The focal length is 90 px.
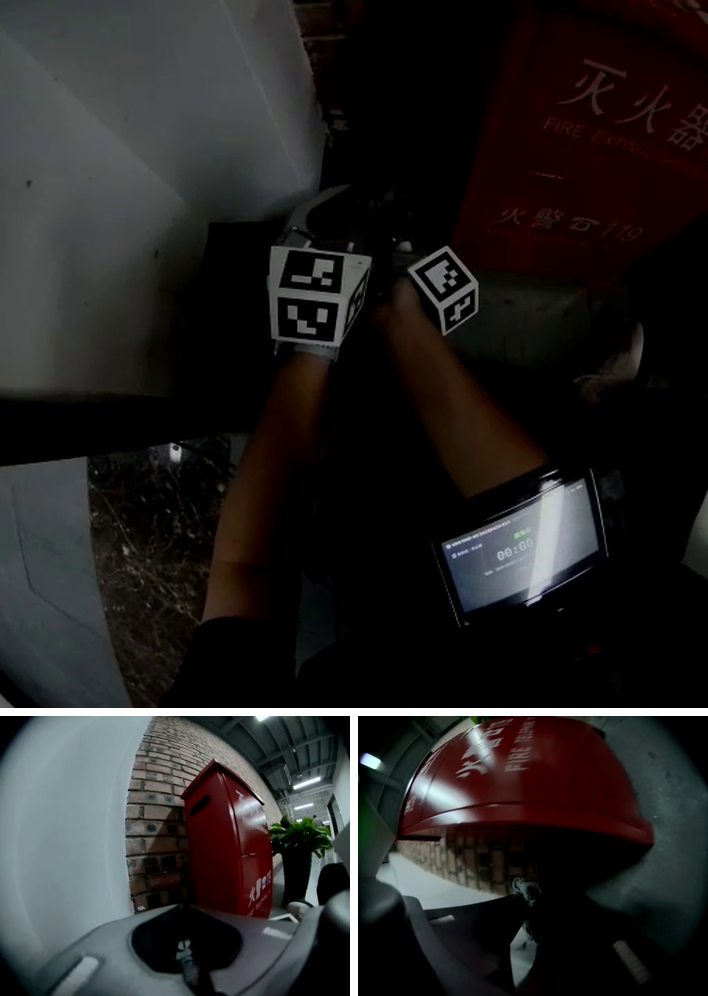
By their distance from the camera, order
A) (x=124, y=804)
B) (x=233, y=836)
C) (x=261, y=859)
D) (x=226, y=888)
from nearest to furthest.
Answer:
(x=233, y=836)
(x=226, y=888)
(x=261, y=859)
(x=124, y=804)

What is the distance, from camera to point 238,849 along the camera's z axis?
16.1cm

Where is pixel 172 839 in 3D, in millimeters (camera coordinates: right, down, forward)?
(-7, -60, 327)

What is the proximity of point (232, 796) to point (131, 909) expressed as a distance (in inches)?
16.71

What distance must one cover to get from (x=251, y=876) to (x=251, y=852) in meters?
0.059

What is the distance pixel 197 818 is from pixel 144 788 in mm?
233

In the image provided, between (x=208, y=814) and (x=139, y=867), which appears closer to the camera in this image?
(x=208, y=814)

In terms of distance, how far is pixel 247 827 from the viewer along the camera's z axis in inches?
7.18

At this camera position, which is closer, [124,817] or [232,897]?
[232,897]

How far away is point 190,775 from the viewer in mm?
386

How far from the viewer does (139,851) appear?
0.922 ft

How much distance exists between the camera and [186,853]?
0.342 m

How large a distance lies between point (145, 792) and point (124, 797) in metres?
0.081

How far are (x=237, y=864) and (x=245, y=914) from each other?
0.474 feet

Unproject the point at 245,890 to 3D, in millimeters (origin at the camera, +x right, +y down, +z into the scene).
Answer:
(162, 77, 166)

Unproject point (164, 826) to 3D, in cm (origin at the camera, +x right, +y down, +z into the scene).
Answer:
(-3.7, -10.7, 31.9)

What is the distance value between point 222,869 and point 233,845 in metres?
0.062

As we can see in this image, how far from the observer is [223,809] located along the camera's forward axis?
178mm

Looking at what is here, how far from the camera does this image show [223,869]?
19.5 centimetres

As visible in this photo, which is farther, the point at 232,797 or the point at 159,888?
the point at 159,888

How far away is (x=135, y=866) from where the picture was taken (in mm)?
272

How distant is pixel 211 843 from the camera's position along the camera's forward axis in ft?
0.742

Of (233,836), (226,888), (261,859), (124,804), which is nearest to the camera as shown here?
(233,836)
